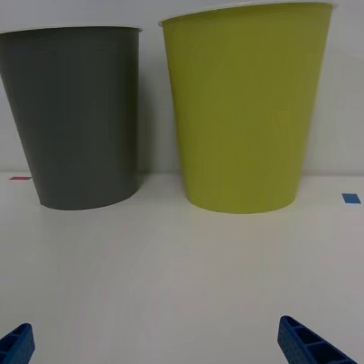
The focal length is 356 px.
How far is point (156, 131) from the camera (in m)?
0.615
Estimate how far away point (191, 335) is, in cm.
25.9
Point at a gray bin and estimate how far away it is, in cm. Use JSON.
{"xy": [73, 118], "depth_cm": 44.5}
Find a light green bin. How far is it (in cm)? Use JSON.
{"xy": [244, 109], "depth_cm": 39.3}
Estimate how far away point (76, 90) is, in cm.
42.9
